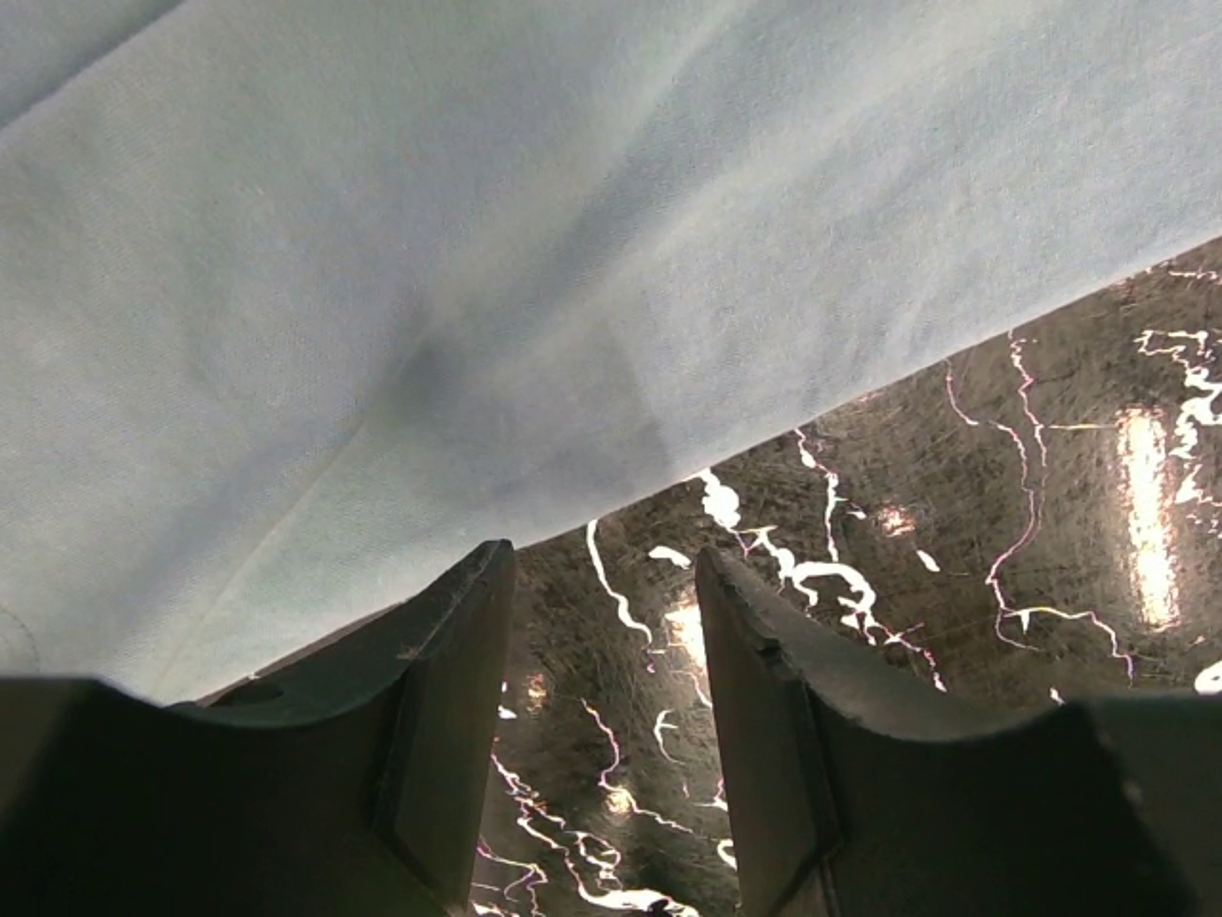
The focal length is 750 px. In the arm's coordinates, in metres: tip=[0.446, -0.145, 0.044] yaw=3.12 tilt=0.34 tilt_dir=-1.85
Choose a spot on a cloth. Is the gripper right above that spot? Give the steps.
Cloth: pixel (379, 285)
Spot straight below the gripper: (594, 484)
Offset right in the picture: about -0.042 m
Offset up in the picture: about 0.049 m
Picture right, in the arm's axes = (cos(yaw), sin(yaw)) = (cos(3.12), sin(3.12)) = (-1.000, 0.022)
Picture up, in the arm's axes = (-sin(yaw), cos(yaw)) = (-0.022, -1.000)
Move = offset right * picture right + offset up * picture up = -0.042 * (-1.000, 0.022) + 0.049 * (-0.022, -1.000) = (0.041, -0.050) m
New position = tip + move = (0.446, -0.145) + (0.041, -0.050) = (0.487, -0.195) m
Distance to move = sqrt(0.041^2 + (-0.050)^2) = 0.065 m
Lined up (within 0.02 m)? 0.065 >= 0.02, so no
